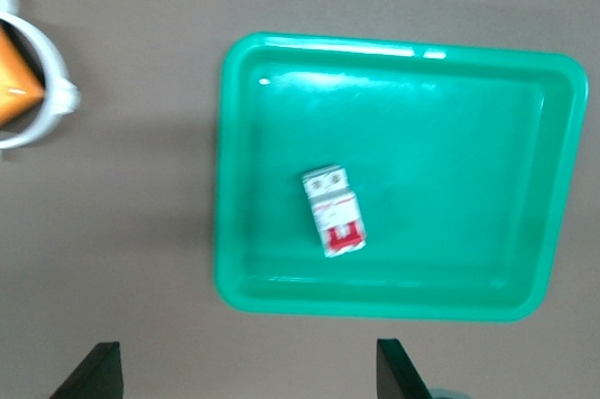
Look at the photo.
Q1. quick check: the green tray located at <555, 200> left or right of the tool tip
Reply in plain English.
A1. Relative to the end effector, the green tray located at <555, 200> falls on the right.

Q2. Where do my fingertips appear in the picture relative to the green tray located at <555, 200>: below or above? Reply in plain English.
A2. In the picture, the fingertips are below the green tray located at <555, 200>.

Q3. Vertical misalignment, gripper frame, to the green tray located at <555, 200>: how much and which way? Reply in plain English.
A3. On the wrist cam picture, the green tray located at <555, 200> is away from where the fingers aim, vertically, by 2.1 cm up.

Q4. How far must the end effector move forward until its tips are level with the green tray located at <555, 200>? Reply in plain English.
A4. The remaining forward travel before the fingers are even with the green tray located at <555, 200> is 24.7 cm.

